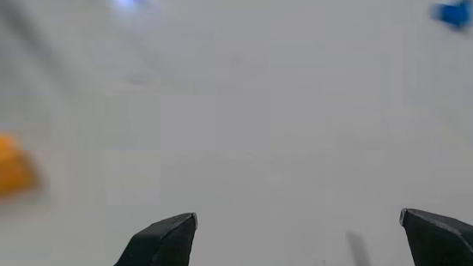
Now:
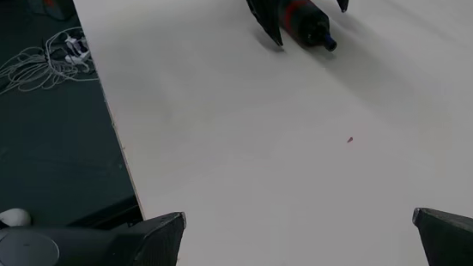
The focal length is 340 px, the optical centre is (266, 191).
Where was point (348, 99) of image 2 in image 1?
[146, 43]
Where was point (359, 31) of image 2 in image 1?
out of view
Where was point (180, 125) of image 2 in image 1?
out of view
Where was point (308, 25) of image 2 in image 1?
out of view
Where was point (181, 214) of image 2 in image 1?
on the gripper
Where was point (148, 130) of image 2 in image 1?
out of view
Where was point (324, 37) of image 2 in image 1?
out of view
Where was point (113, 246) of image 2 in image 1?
on the gripper
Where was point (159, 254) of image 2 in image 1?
on the gripper
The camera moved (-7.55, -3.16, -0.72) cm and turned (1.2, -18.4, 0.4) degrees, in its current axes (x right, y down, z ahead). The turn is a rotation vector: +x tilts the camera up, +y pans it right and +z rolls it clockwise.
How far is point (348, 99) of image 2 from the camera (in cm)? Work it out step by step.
Match in image 1: (146, 43)
Lens distortion: small
Corrected for the turn = (146, 43) rotated by (-1.2, 18.4, -0.4) degrees = (259, 60)
Disparity in x = 259 - 348 = -89 px
Pixels from centre = 259 - 266 = -7 px
Depth = (focal length · move right - pixels from centre · move ahead) / disparity = (340 · (-7.55) - (-7) · (-0.72)) / (-89) = (-2567 - 5.04) / (-89) = -2572.04 / (-89) = 28.9 cm
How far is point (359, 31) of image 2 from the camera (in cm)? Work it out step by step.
Match in image 1: out of view, so can't triangulate
Estimated depth ≈ 33.5 cm
